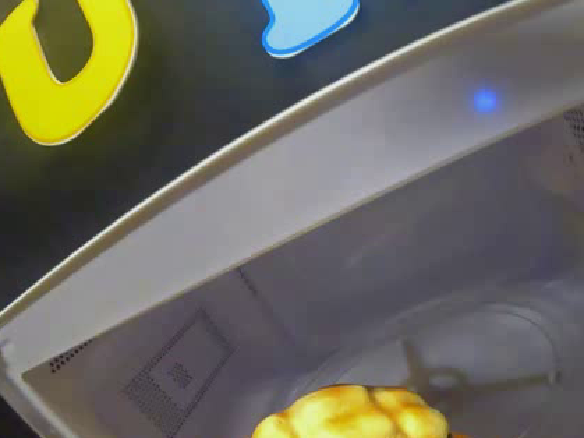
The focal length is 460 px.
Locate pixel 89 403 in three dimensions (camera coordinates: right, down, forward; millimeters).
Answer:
(-104, 101, 195)

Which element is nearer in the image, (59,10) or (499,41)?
(499,41)

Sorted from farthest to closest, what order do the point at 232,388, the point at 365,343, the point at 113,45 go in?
the point at 113,45
the point at 365,343
the point at 232,388

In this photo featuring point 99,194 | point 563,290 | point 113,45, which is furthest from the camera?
point 99,194

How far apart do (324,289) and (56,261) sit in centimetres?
45.4

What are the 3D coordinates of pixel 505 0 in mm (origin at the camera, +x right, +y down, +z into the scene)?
(190, -245, 353)

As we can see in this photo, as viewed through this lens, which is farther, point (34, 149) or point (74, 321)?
point (34, 149)

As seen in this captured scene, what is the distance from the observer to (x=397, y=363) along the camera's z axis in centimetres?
31.9

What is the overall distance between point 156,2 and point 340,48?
23.6cm

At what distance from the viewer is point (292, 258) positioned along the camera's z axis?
1.262ft

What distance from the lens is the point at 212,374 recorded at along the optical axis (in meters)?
0.31

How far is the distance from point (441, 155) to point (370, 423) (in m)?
0.09

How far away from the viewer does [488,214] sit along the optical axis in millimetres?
325

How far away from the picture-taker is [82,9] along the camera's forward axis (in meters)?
0.50

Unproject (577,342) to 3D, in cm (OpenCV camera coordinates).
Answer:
(17.8, 8.6, 23.5)

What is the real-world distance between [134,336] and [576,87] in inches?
10.51

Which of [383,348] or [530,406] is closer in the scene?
[530,406]

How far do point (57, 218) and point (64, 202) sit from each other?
0.107 feet

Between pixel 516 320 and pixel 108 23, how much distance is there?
1.891 feet

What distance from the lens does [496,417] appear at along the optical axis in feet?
0.73

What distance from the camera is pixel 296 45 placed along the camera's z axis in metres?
0.43

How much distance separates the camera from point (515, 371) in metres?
0.25

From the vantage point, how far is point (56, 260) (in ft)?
2.05
